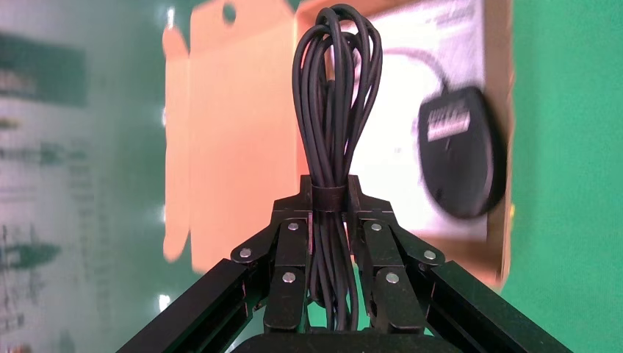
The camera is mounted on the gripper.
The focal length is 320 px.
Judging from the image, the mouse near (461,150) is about 3.9 in long.
